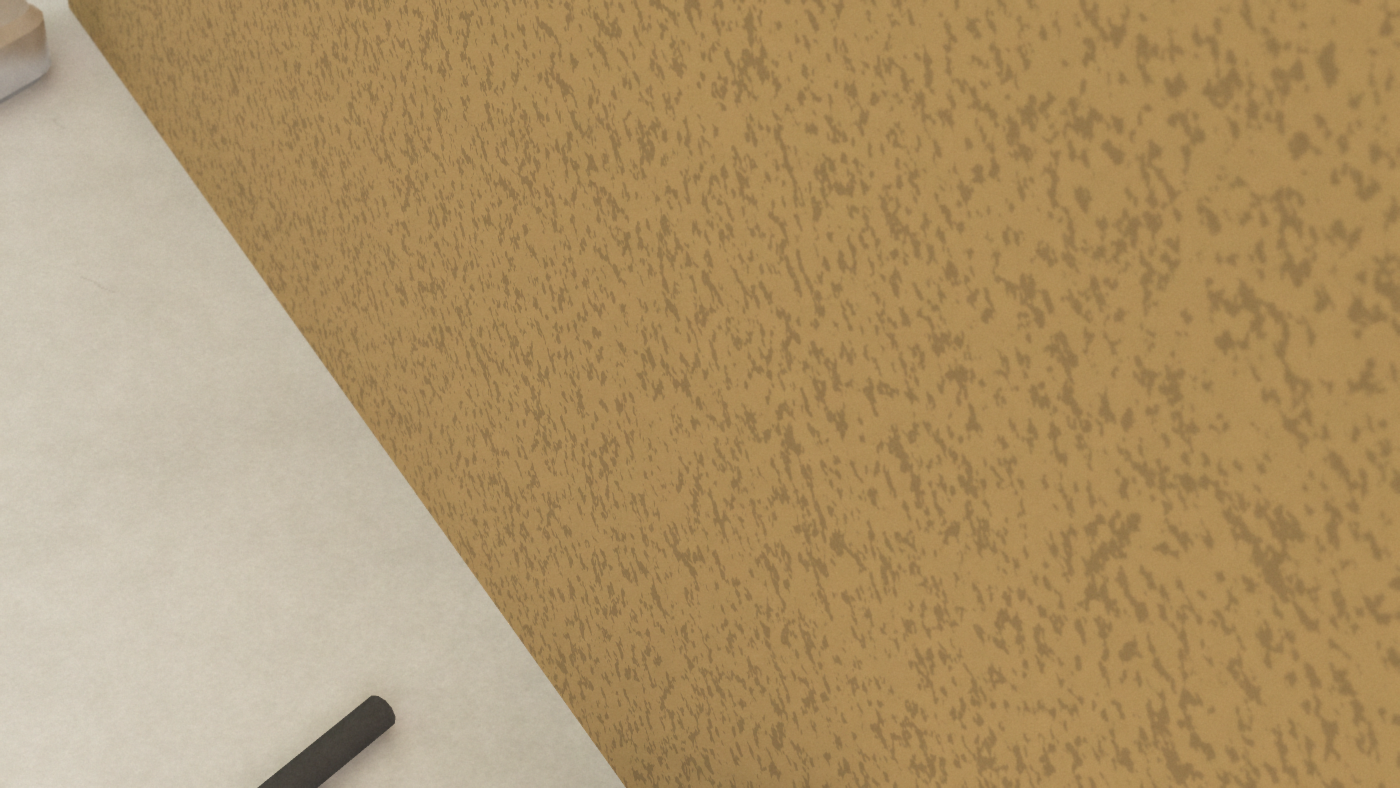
[INFO] point [1201, 184] depth estimate (cm): 13.6
[INFO] excess range of point [273, 271] relative to point [1079, 520] (cm): 18.2
[INFO] point [1058, 174] depth estimate (cm): 14.9
[INFO] camera depth of point [113, 314] (cm): 33.8
[INFO] point [243, 215] distance to camera (cm): 34.6
[INFO] point [387, 361] range from camera (cm): 29.8
[INFO] d(point [1079, 520], point [387, 361]) (cm): 15.4
